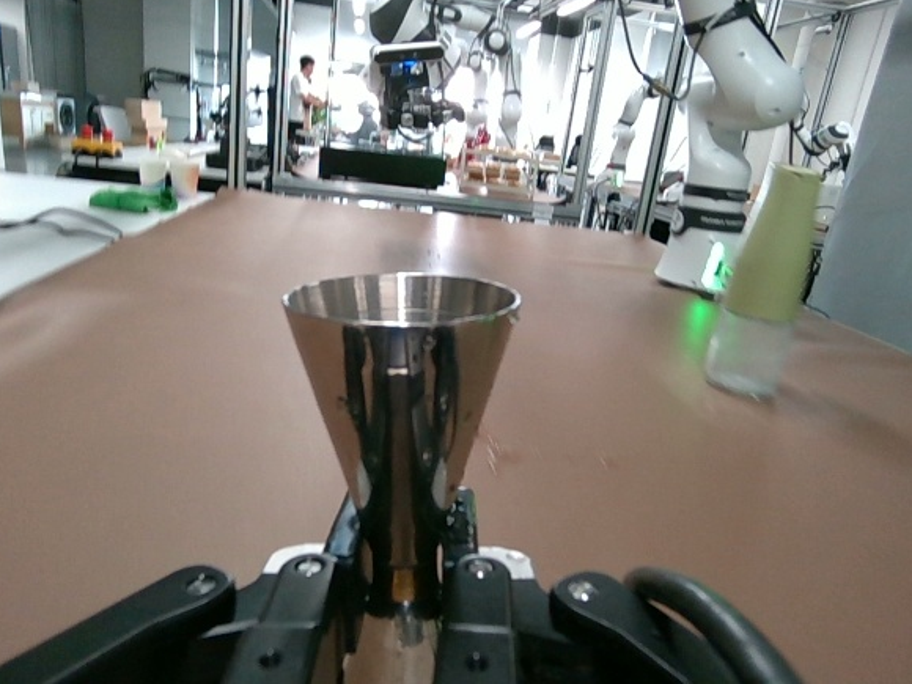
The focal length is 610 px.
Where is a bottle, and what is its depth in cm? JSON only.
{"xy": [761, 305], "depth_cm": 60.6}
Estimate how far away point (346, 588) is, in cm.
12.5
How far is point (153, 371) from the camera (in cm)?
51.9
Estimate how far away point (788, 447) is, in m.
0.532
